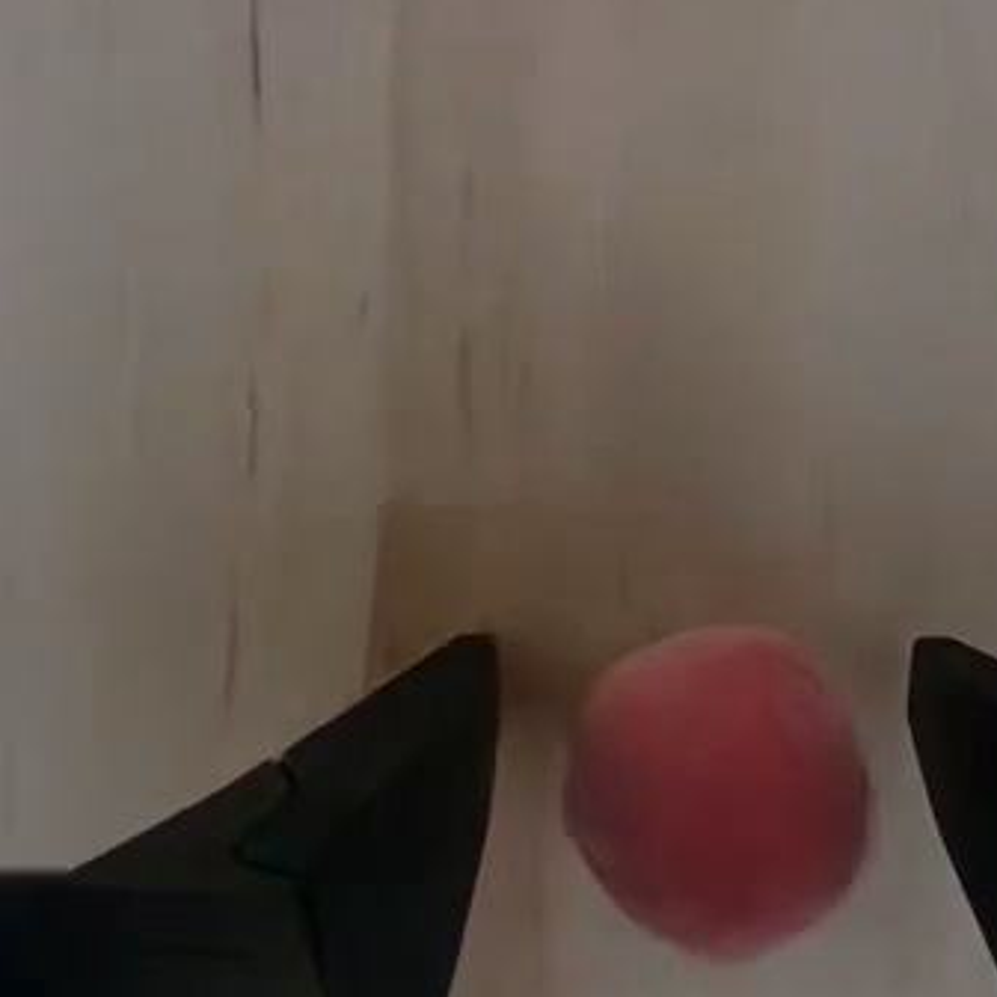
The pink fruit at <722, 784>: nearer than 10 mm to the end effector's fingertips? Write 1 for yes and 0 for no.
0
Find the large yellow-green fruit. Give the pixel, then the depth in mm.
not in view
